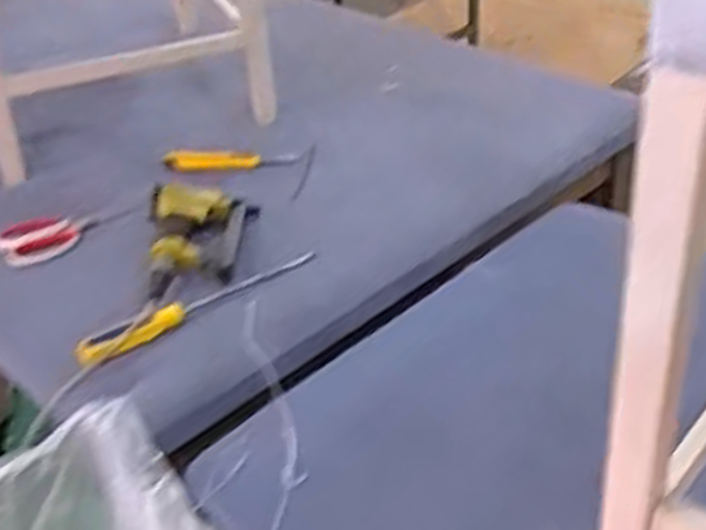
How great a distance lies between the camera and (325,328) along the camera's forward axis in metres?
1.201

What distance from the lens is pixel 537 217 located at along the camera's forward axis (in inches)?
56.54

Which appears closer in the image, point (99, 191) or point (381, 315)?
point (381, 315)

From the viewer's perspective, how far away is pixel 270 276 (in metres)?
1.270

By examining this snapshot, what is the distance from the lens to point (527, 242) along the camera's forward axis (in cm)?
137.4

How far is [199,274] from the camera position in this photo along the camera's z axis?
125.7 centimetres

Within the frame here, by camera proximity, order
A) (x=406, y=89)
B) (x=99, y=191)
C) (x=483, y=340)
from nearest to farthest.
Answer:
(x=483, y=340) → (x=99, y=191) → (x=406, y=89)

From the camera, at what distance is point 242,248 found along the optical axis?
1.311 metres

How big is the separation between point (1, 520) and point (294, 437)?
0.372 metres

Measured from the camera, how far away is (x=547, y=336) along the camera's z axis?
118.5 centimetres

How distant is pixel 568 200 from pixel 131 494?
78.0cm

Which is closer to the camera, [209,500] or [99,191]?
[209,500]

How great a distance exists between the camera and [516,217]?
55.56 inches

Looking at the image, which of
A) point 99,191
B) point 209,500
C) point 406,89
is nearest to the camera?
point 209,500

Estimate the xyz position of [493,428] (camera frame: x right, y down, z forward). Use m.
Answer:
(0.155, 0.175, 1.063)

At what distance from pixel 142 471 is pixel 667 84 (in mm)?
730

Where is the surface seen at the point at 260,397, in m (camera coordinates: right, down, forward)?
(-0.101, 0.146, 1.139)

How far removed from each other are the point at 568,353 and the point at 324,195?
464 millimetres

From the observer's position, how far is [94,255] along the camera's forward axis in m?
1.363

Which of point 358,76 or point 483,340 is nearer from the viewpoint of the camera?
point 483,340

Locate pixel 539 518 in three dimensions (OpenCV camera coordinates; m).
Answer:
(0.181, 0.242, 0.946)

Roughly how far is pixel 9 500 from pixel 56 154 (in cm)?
63.6

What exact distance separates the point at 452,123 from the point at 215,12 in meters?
0.525
